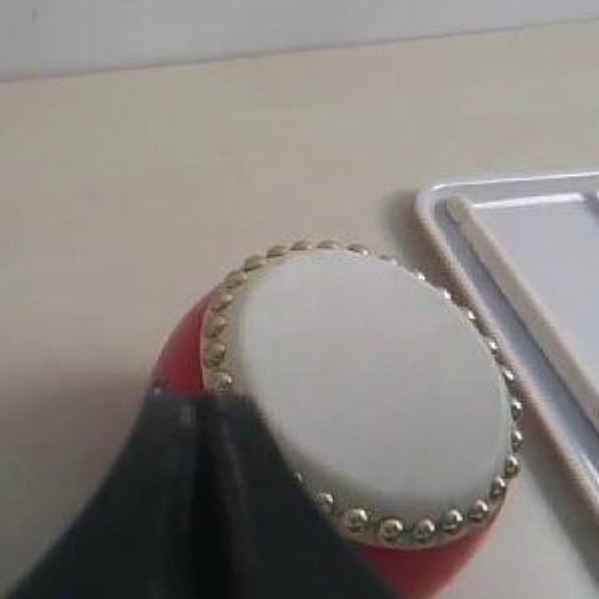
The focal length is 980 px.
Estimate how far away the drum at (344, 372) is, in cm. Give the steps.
Real span ≈ 12.3 cm
Edge pixels: (231, 273), (499, 508)
Span in the image = √((499 - 231)² + (508 - 273)²) = 356 px
Depth = focal length × real span / span in the image = 980 × 12.3 / 356 = 33.9 cm
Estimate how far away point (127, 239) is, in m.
0.507
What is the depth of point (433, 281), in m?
0.551
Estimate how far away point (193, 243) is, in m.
0.519
